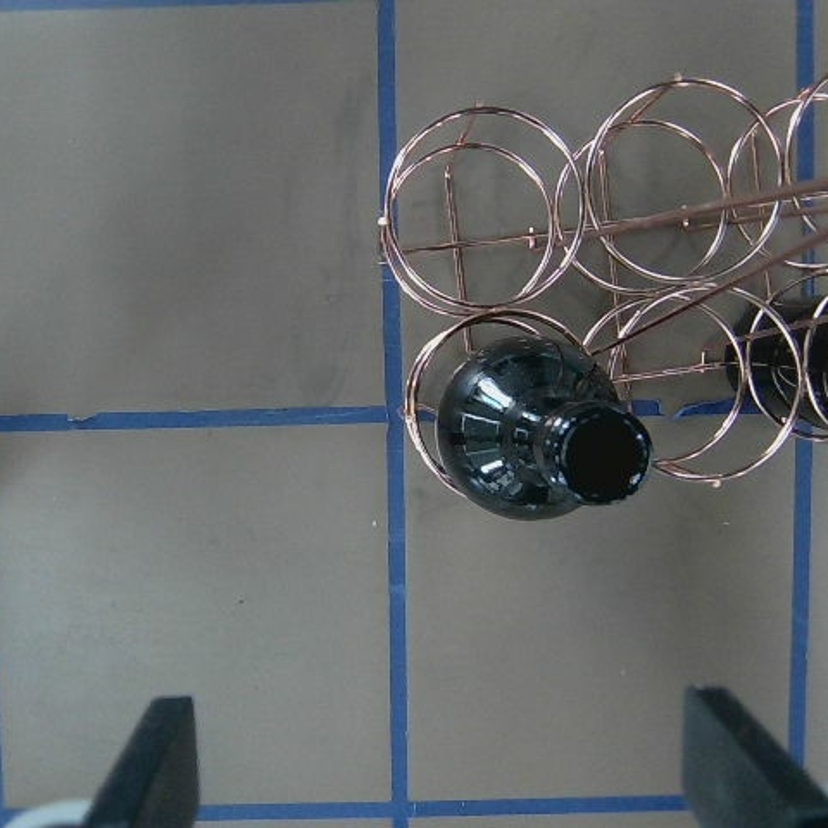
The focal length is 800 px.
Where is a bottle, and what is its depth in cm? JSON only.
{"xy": [537, 439], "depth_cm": 23.2}
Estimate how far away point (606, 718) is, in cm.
47.6
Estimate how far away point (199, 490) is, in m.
0.468
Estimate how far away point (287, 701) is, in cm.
47.6
